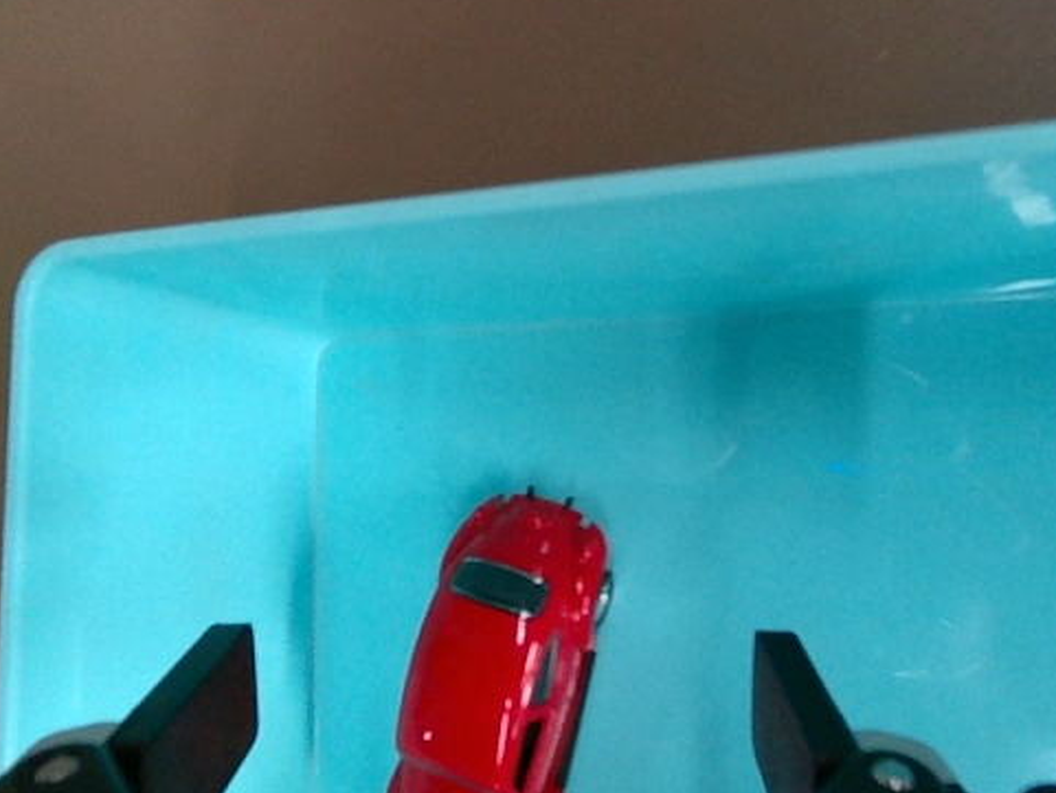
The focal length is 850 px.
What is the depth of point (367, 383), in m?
0.292
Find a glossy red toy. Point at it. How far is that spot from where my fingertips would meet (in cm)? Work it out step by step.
Where the fingertips would meet: pixel (511, 649), depth ≈ 16.4 cm
Glossy red toy: pixel (506, 649), depth ≈ 22.5 cm
Forward = object depth − fingertip depth = 22.5 − 16.4 = 6.1 cm
Right of the fingertips ≈ -0.6 cm
Down from the fingertips ≈ 2.2 cm
Distance = √(forward² + right² + down²) = √(6.1² + (-0.6)² + 2.2²) = 6.5 cm
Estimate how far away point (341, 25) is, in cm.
31.4
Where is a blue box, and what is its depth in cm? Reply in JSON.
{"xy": [910, 403], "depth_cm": 23.7}
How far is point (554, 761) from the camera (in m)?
0.236
